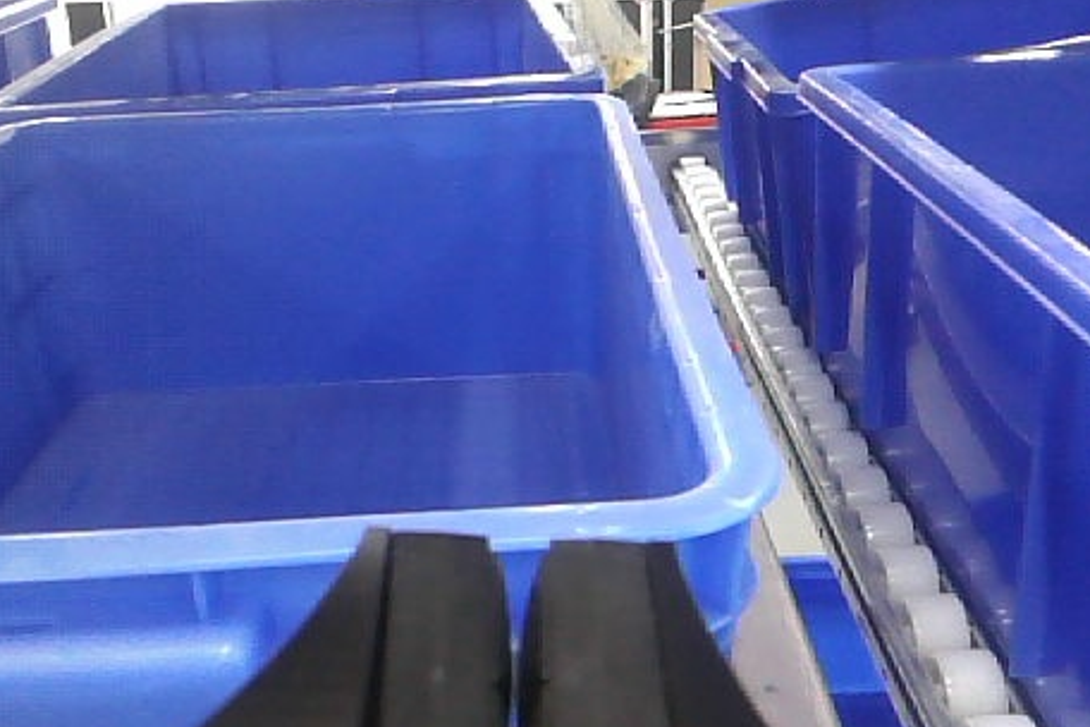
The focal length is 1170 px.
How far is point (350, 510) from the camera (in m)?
0.55
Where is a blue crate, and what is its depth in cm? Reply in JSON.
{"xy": [460, 39], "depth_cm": 109.6}
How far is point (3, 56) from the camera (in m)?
1.02
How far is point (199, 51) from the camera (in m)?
1.08
